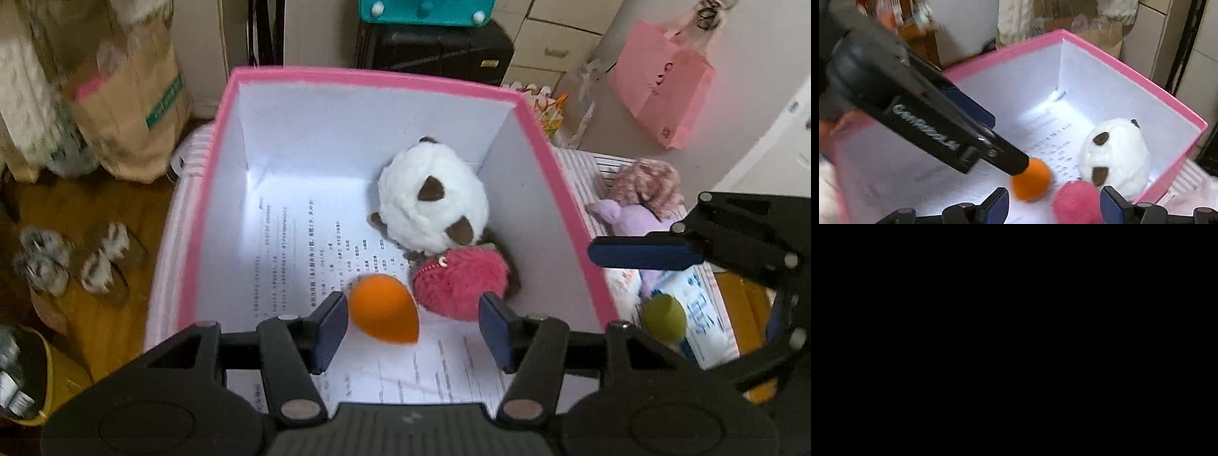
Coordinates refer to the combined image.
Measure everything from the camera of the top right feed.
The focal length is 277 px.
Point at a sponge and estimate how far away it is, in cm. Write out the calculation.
Pixel: (1031, 180)
Opposite edges: (1016, 197), (1047, 165)
Span in the image = √((1047 - 1016)² + (197 - 165)²) = 45 px
Real span ≈ 4.5 cm
Depth = focal length · real span / span in the image = 277 · 4.5 / 45 = 27.7 cm
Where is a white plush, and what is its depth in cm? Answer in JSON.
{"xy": [1115, 159], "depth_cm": 25.1}
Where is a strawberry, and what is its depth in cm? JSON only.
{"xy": [1078, 216], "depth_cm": 23.4}
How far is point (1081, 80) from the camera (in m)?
0.342
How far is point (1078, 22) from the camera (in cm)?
102.8
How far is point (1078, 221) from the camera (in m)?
0.234
